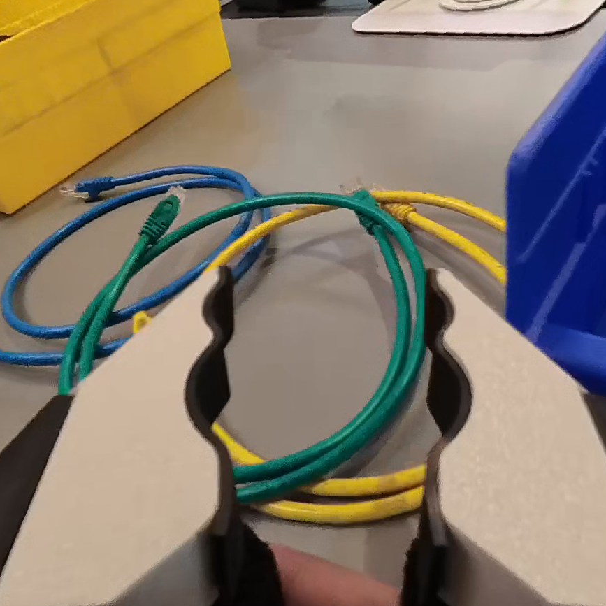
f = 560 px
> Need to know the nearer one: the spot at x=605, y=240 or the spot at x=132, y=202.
The spot at x=605, y=240
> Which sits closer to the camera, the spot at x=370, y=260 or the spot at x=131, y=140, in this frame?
The spot at x=370, y=260
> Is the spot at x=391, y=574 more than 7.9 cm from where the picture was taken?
Yep
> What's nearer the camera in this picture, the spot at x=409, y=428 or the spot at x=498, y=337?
The spot at x=498, y=337
